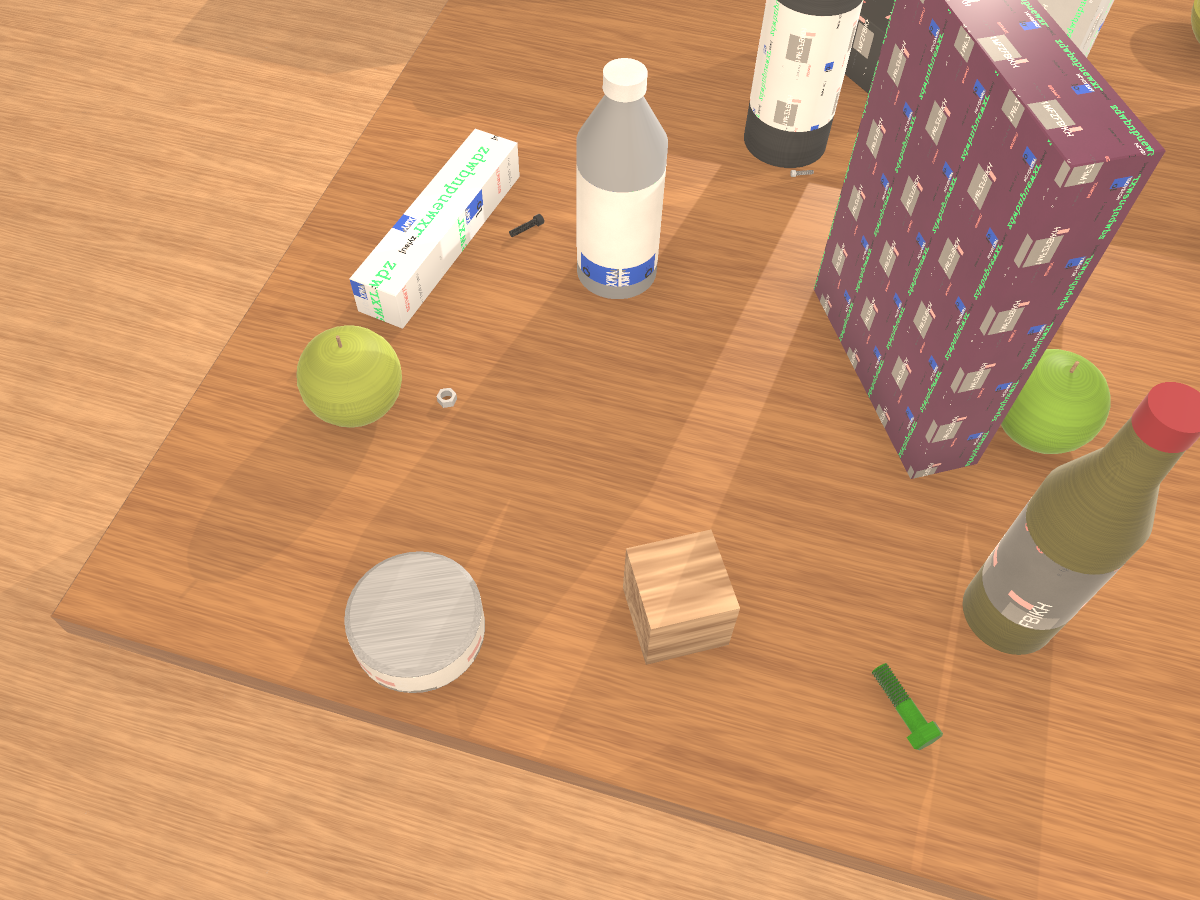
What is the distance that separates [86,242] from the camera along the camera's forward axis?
74.55 inches

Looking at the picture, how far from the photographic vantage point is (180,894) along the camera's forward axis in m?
1.27

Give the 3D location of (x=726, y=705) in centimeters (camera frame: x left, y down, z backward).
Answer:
(-7.9, 16.0, -63.2)

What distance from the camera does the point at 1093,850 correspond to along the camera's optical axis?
1.928 feet

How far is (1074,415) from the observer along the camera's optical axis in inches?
27.13

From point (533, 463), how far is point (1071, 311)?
457 millimetres

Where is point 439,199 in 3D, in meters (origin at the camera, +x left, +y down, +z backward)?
(0.131, -0.204, -0.824)

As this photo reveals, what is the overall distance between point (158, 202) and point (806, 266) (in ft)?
5.08

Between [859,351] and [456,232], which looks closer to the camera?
[859,351]

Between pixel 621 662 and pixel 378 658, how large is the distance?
0.500 ft

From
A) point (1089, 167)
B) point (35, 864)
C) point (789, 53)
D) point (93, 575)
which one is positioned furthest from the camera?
point (35, 864)

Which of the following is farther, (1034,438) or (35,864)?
(35,864)

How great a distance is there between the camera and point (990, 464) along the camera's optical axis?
2.414 feet

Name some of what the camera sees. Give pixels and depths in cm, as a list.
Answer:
- can (415, 621): 62.2 cm
- bolt (527, 225): 85.5 cm

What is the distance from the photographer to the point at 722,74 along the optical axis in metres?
0.98

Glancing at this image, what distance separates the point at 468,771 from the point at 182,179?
1.32 metres

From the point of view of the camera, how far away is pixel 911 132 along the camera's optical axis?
627mm

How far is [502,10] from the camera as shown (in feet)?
3.40
